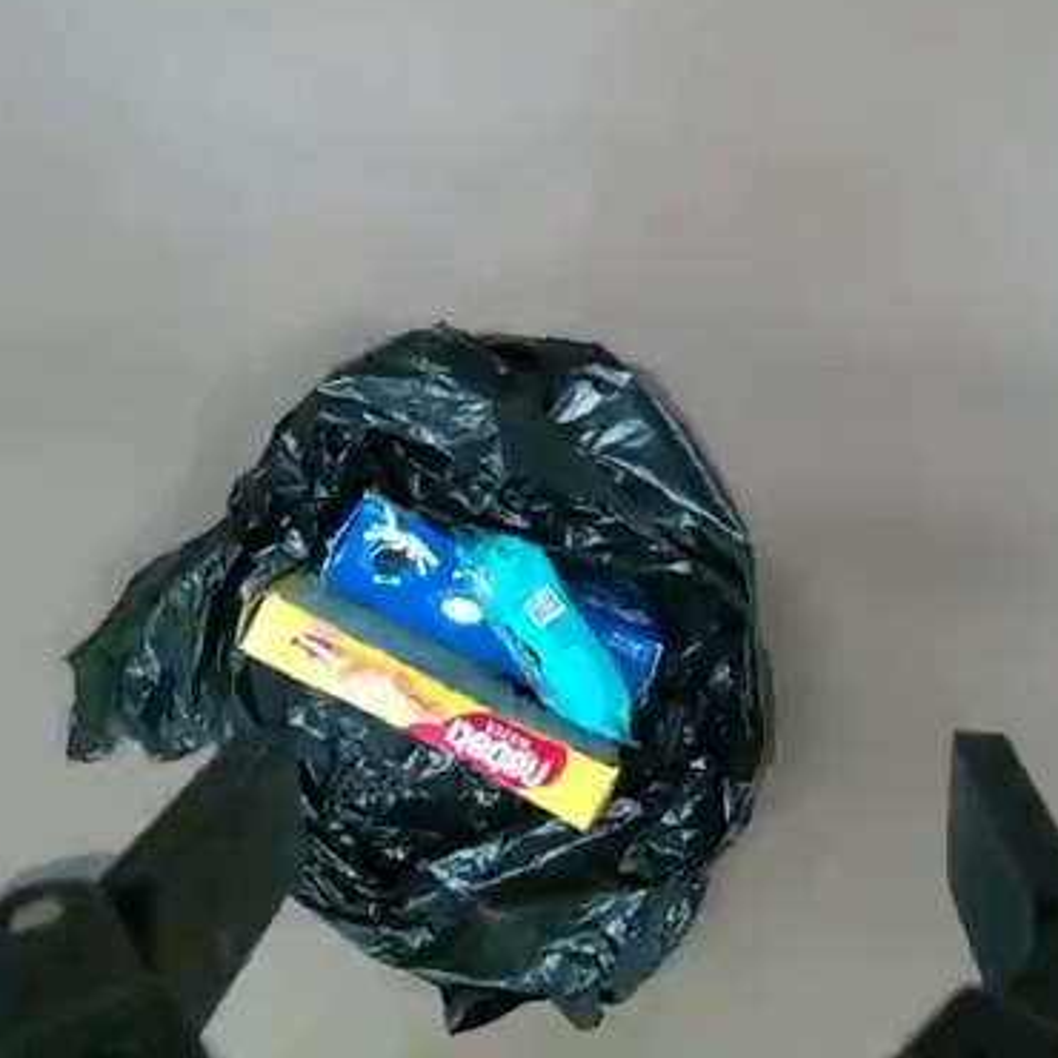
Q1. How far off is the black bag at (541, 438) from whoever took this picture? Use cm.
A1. approx. 54.0 cm

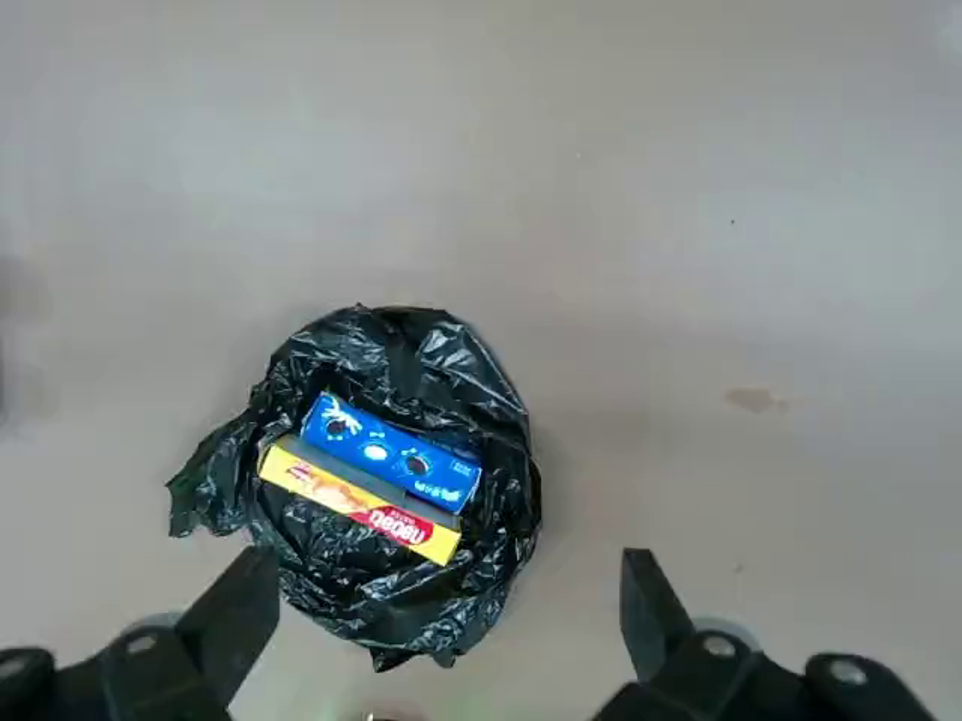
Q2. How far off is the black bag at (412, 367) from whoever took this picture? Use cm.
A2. approx. 51.8 cm

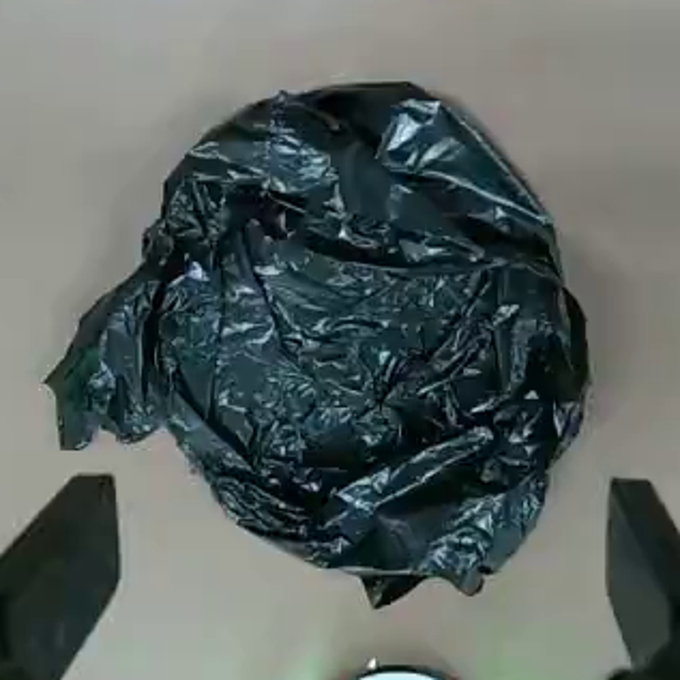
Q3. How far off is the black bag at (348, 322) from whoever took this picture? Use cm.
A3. approx. 62.0 cm

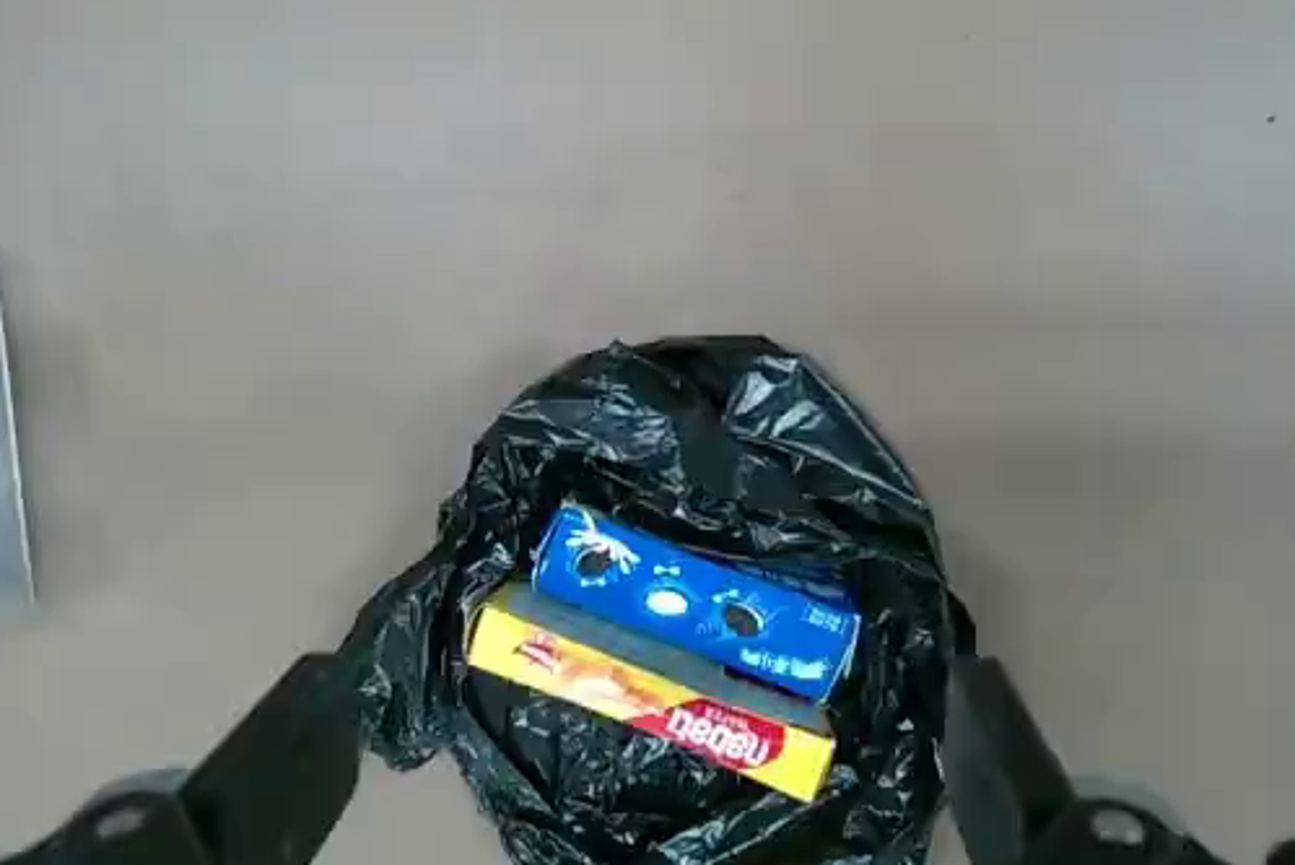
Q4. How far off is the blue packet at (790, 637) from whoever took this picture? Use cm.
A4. approx. 55.1 cm

